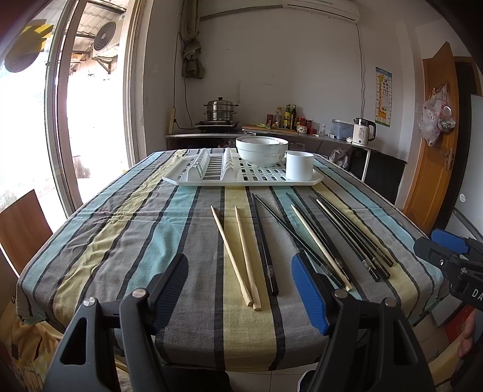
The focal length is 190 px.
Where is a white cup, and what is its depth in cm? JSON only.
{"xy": [299, 166], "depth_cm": 40.3}
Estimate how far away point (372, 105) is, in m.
1.372
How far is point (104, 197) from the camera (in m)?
0.346
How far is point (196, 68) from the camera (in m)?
1.445
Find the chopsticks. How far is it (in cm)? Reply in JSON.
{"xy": [302, 245], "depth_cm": 23.3}
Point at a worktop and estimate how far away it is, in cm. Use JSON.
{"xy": [121, 229], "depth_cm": 24.9}
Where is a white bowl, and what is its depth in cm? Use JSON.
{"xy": [261, 151], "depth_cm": 46.8}
